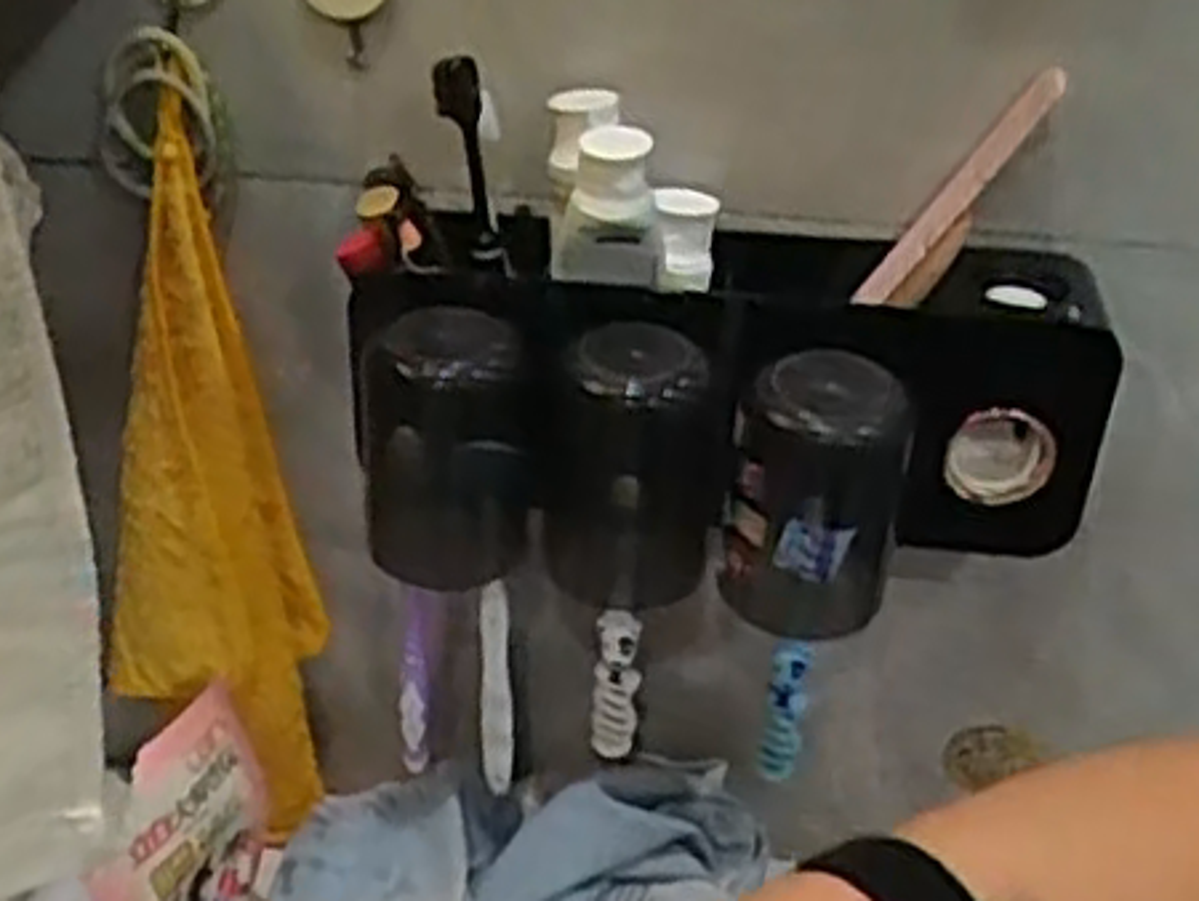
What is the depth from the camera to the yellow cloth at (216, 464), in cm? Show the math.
Edge pixels: (162, 90), (285, 838)
True size across the line of sight ≈ 37.1 cm
Size in pixels = sqrt((285 - 162)^2 + (838 - 90)^2) = 758 px
Focal length ≈ 1560 px
Distance = focal length * true size / size in pixels = 1560 * 37.1 / 758 = 76.4 cm
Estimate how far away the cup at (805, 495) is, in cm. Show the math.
Edge pixels: (838, 348), (780, 637)
True size across the line of sight ≈ 11.4 cm
Size in pixels = sqrt((838 - 780)^2 + (637 - 348)^2) = 295 px
Distance = focal length * true size / size in pixels = 1560 * 11.4 / 295 = 60.3 cm
